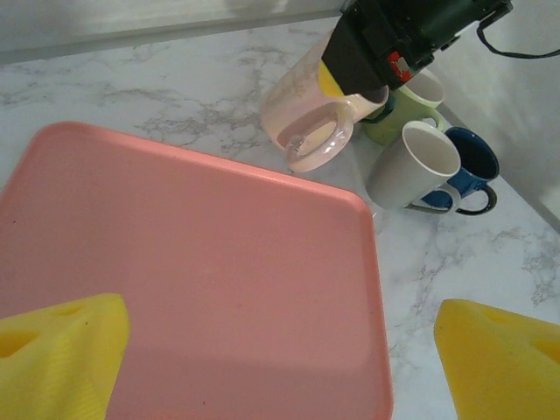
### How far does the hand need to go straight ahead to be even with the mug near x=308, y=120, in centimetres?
26.7 centimetres

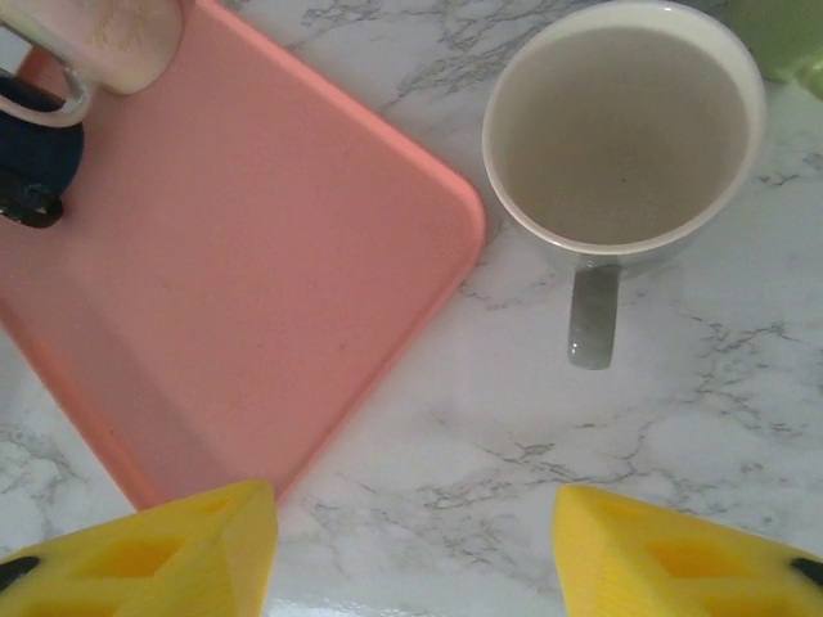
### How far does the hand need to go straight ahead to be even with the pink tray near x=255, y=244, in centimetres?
22.6 centimetres

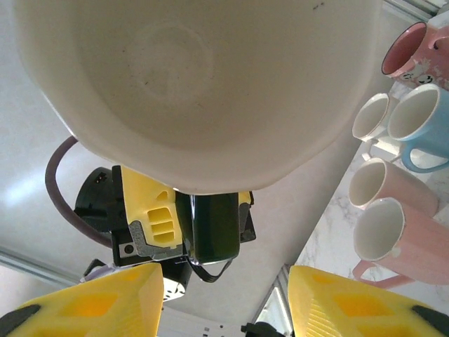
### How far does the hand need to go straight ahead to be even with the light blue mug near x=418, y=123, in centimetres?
30.9 centimetres

